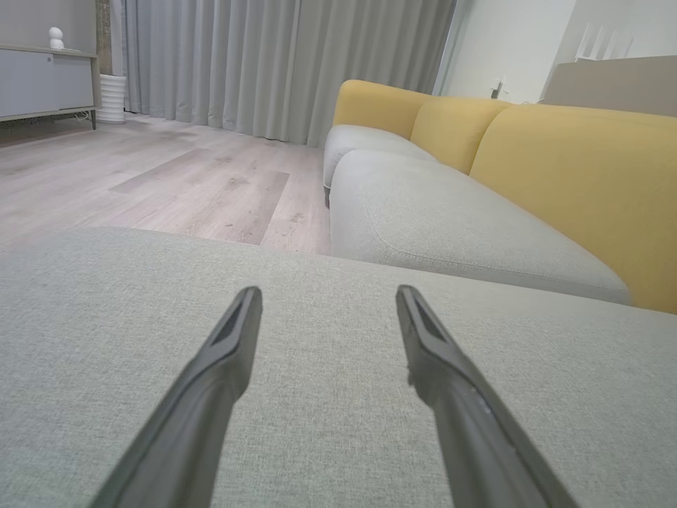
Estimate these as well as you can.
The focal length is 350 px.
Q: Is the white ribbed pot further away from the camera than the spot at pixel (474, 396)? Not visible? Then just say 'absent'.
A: Yes.
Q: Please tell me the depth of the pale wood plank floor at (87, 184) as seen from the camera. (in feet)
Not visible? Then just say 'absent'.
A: 4.9 feet.
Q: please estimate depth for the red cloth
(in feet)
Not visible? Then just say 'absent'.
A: absent
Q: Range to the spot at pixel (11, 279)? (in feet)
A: Approximately 1.0 feet.
